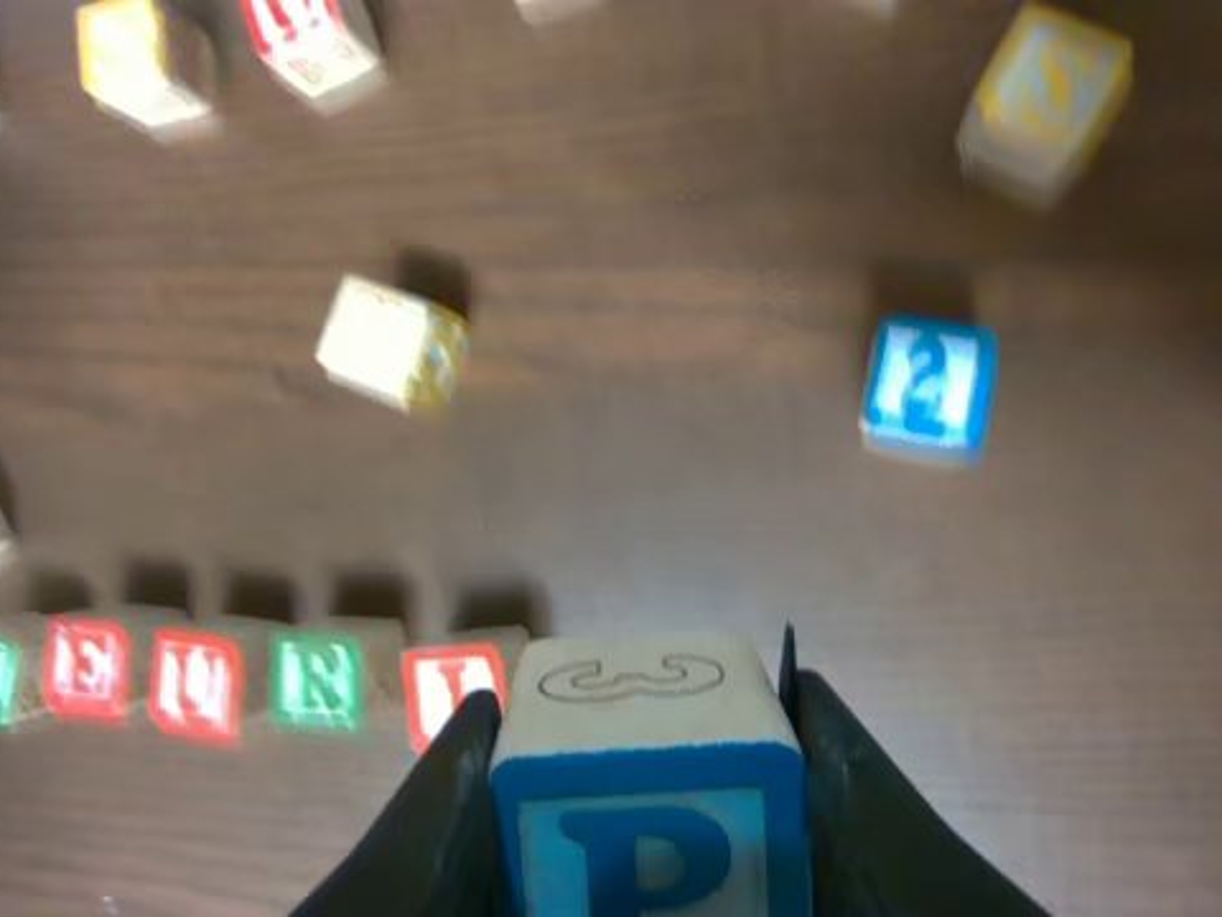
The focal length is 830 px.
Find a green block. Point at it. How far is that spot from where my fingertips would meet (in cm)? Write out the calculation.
Where the fingertips would meet: pixel (624, 758), depth ≈ 9.5 cm
Green block: pixel (314, 689), depth ≈ 24.8 cm
Forward = object depth - fingertip depth = 24.8 - 9.5 = 15.3 cm
Right of the fingertips ≈ -9.4 cm
Down from the fingertips ≈ 3.6 cm
Straight-line distance = √(forward² + right² + down²) = √(15.3² + (-9.4)² + 3.6²) = 18.3 cm
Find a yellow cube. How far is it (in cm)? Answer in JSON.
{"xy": [143, 49], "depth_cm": 26.9}
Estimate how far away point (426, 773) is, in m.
0.074
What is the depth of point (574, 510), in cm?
26.5
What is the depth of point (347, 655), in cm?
24.7
